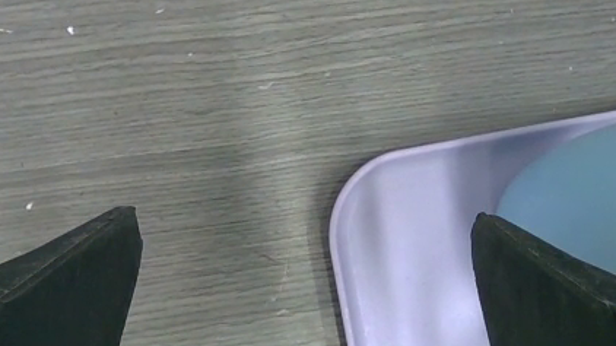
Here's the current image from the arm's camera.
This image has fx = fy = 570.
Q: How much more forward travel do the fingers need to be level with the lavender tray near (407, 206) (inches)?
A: Close to 2.2 inches.
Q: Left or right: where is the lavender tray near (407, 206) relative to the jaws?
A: Should be right.
